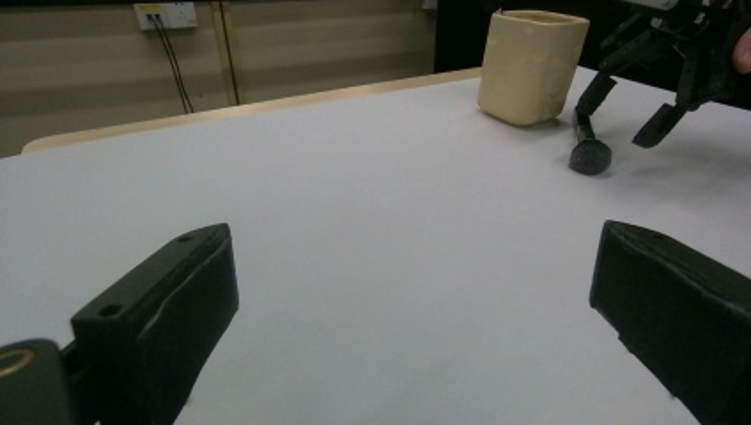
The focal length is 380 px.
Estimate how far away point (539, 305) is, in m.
0.218
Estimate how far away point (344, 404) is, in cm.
16.7
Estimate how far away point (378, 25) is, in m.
1.640
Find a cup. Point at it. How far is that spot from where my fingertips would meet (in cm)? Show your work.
Where the fingertips would meet: pixel (410, 234), depth ≈ 11.2 cm
Cup: pixel (532, 62), depth ≈ 38.5 cm
Forward = object depth − fingertip depth = 38.5 − 11.2 = 27.3 cm
Right of the fingertips ≈ 14.9 cm
Down from the fingertips ≈ -15.7 cm
Straight-line distance = √(forward² + right² + down²) = √(27.3² + 14.9² + (-15.7)²) = 34.8 cm
